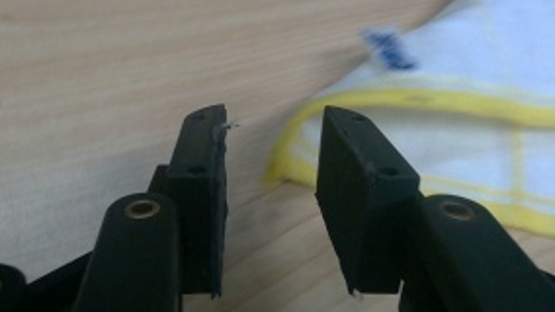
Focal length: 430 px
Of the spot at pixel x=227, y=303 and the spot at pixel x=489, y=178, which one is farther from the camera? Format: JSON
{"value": "spot at pixel x=489, y=178"}
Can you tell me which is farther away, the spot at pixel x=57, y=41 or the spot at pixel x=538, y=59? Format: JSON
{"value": "spot at pixel x=538, y=59"}
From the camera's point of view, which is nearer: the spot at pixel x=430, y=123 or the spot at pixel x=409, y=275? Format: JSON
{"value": "spot at pixel x=409, y=275"}
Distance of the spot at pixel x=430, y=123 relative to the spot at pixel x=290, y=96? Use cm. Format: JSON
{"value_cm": 5.0}
